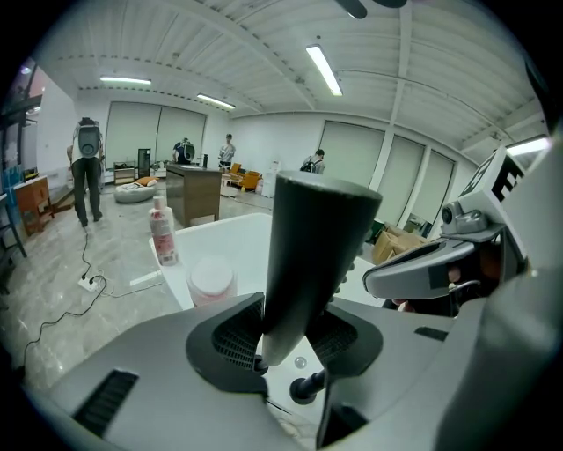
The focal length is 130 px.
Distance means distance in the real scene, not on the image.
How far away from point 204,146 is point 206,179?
4.564 m

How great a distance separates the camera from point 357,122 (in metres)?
2.538

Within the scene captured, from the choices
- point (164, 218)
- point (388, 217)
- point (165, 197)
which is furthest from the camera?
point (388, 217)

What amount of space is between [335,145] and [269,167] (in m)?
2.162

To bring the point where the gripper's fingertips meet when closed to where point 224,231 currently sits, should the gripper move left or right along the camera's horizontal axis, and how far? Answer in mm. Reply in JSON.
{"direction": "left", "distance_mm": 332}

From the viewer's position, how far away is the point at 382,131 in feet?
7.669

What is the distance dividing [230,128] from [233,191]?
12.064 ft

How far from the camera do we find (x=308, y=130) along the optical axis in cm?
323.3

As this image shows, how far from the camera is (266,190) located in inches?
165.63

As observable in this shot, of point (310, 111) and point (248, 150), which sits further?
point (248, 150)

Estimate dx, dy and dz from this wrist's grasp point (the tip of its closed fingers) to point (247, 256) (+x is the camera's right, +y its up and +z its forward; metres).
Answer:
(-0.247, -0.153, 0.785)

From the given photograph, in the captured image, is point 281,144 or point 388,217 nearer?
point 388,217

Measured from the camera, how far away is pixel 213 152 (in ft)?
15.556

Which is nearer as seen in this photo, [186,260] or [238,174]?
[186,260]

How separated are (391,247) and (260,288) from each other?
1820 millimetres

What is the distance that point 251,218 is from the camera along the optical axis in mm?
879

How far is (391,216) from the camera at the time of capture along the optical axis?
2.738 metres

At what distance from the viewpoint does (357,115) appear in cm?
238.0

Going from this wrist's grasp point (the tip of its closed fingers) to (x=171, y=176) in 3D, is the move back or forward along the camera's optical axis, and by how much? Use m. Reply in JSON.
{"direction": "forward", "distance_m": 1.236}

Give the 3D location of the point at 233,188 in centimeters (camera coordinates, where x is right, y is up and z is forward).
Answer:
(-126.6, 101.7, 328.4)

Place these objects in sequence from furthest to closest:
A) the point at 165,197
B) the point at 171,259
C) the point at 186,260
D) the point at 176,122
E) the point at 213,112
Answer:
1. the point at 213,112
2. the point at 176,122
3. the point at 165,197
4. the point at 186,260
5. the point at 171,259

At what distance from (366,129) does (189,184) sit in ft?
12.569

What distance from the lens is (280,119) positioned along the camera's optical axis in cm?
354.6

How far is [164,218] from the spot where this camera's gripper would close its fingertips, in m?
0.367

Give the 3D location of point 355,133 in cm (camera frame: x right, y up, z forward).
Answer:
(183.2, 233.3, 267.0)

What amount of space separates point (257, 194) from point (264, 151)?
151.5cm

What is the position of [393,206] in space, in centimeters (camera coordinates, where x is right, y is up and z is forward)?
(269.5, 49.7, 265.9)
